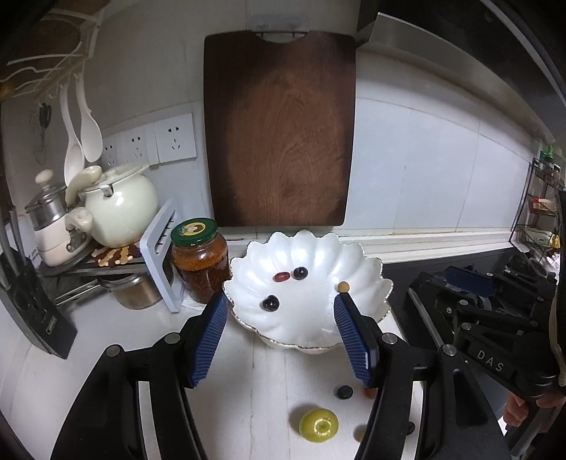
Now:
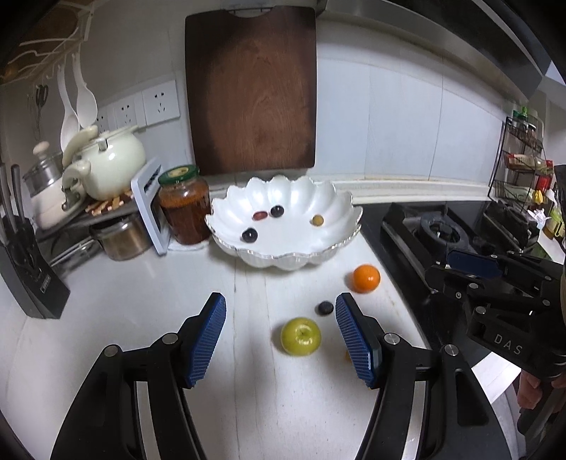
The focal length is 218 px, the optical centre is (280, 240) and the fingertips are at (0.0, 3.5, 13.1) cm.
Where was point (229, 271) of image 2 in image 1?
[247, 343]
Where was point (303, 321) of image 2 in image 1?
[323, 414]
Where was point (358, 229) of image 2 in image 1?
[388, 309]
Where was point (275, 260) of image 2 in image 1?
[297, 347]
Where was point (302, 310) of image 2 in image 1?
[322, 394]
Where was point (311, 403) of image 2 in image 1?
out of view
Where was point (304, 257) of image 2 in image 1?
[327, 345]
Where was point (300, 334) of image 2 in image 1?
[320, 427]
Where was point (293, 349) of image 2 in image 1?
[311, 437]
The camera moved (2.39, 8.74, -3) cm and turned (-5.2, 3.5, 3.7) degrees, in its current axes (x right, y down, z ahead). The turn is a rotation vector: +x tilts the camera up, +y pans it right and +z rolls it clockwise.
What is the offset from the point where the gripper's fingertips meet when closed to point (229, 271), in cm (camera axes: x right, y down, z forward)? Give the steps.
In image 1: (247, 343)
Lens distortion: too large to triangulate
Depth ≈ 36.4 cm
Right of the camera ≈ -8.7 cm
Down from the camera ≈ 5.4 cm
Offset = (right, down, depth) − fingertips = (-8.7, 5.4, 36.4) − (0.0, 3.5, 13.1) = (-8.7, 1.9, 23.3) cm
Between the fingers? no
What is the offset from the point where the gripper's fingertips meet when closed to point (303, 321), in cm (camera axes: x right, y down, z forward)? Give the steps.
In image 1: (323, 414)
Lens distortion: too large to triangulate
Depth ≈ 23.7 cm
Right of the camera ≈ 2.6 cm
Down from the camera ≈ 9.3 cm
Offset = (right, down, depth) − fingertips = (2.6, 9.3, 23.7) − (0.0, 3.5, 13.1) = (2.6, 5.8, 10.6) cm
Between the fingers? no
